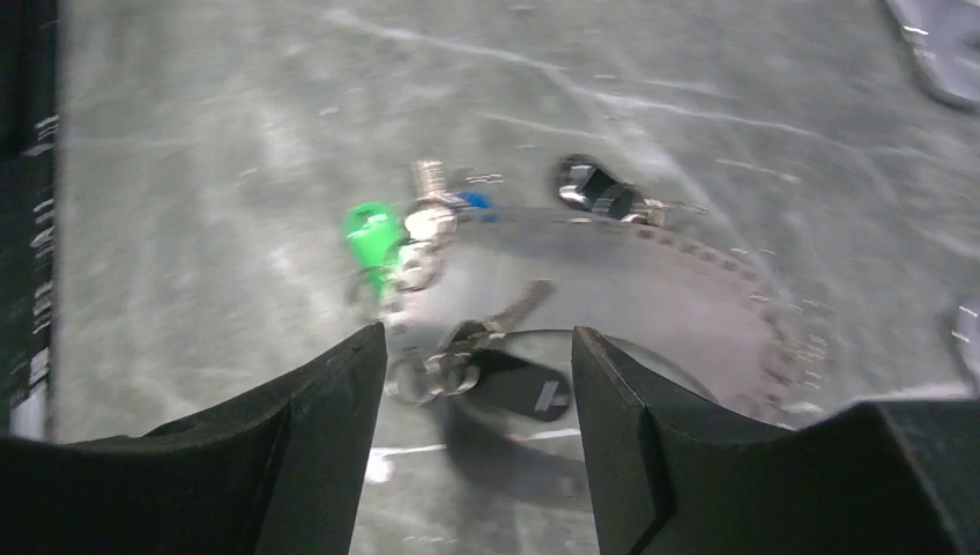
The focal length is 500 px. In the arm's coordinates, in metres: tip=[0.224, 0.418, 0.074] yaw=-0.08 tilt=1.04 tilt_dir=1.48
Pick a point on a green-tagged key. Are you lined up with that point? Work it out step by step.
Green-tagged key: at (372, 226)
Where the gripper would land if it went straight down: (483, 344)
Offset right in the picture ~ -0.048 m
Offset up in the picture ~ 0.049 m
Picture right, in the arm's axes = (cos(yaw), sin(yaw)) = (cos(-0.08), sin(-0.08)) = (0.997, -0.080)
Picture up, in the arm's axes = (-sin(yaw), cos(yaw)) = (0.080, 0.997)
Move = offset right * picture right + offset up * picture up = -0.048 * (0.997, -0.080) + 0.049 * (0.080, 0.997) = (-0.044, 0.053) m
New position = tip + move = (0.224, 0.418) + (-0.044, 0.053) = (0.180, 0.471) m
Distance to move = sqrt((-0.044)**2 + 0.053**2) = 0.069 m
Lined up (within 0.02 m)? 0.069 >= 0.02, so no
